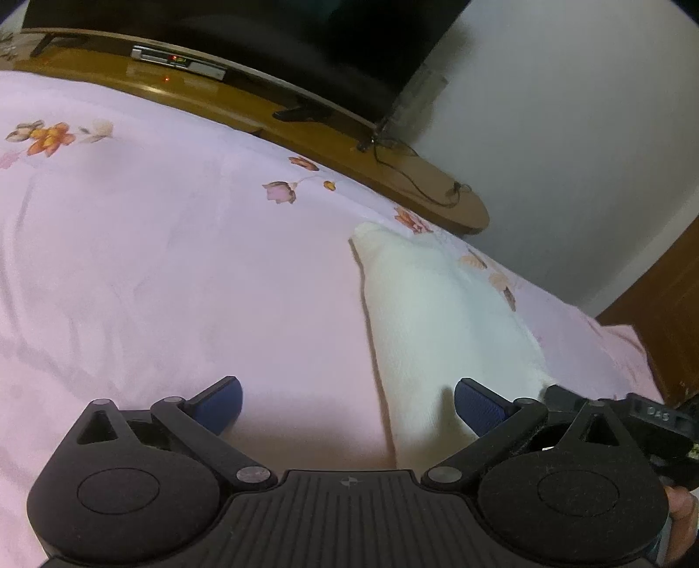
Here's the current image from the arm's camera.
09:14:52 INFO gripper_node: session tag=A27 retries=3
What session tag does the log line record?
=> A27
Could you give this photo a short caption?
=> White cloth item on a floral sheet
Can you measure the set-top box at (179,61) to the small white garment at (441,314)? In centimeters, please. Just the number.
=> 80.6
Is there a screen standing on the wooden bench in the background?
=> Yes, there is.
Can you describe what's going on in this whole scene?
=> A black two-fingered gripper hovers over a pale pink sheet decorated with flowers, with a folded white piece of cloth lying on it. Behind it, a large dark TV and a slim box sit on a wooden bench against a plain wall. At the right edge, part of a hand shows beside some black equipment.
